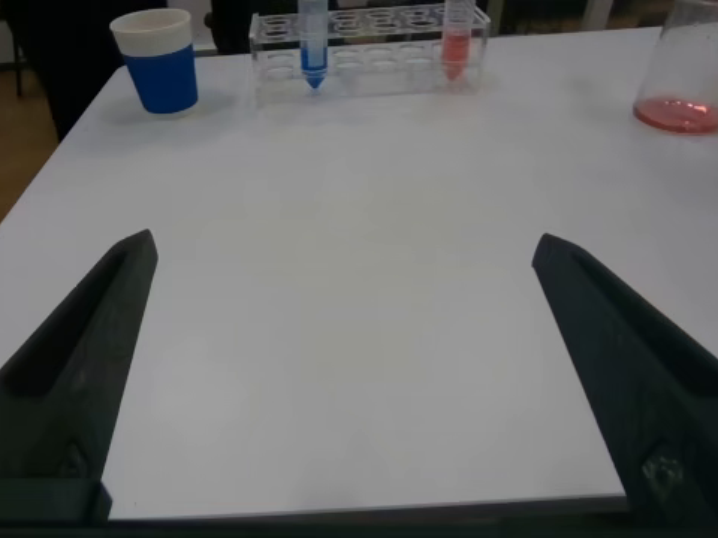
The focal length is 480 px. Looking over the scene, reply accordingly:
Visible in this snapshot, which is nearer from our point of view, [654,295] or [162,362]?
[162,362]

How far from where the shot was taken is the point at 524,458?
22.9 cm

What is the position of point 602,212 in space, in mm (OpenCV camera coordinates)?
(176, -41, 372)

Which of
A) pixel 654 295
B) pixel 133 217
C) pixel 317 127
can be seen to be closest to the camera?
pixel 654 295

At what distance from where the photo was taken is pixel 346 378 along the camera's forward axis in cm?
25.8

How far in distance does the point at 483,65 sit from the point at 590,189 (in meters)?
0.259

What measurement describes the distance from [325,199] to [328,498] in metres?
0.230

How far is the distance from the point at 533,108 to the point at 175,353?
0.416 metres

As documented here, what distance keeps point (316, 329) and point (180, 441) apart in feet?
0.315

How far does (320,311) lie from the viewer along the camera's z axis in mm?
293

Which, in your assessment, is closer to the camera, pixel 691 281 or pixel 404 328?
pixel 404 328

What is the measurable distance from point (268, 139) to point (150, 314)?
22.5cm

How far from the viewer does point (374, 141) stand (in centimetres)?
44.7

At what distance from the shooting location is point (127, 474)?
215 millimetres

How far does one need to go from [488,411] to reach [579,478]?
4.6cm

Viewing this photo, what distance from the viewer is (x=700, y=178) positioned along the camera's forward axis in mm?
407

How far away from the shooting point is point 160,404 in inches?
9.54

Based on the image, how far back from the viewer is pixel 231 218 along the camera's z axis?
0.360 meters

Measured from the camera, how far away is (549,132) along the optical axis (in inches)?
18.17

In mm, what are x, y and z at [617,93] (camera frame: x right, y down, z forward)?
(263, -181, 524)

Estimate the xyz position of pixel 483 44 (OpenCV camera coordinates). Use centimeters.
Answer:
(12.5, -22.9, 50.5)

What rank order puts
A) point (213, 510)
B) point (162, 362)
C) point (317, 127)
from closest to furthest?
point (213, 510), point (162, 362), point (317, 127)

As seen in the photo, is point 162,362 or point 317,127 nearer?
point 162,362
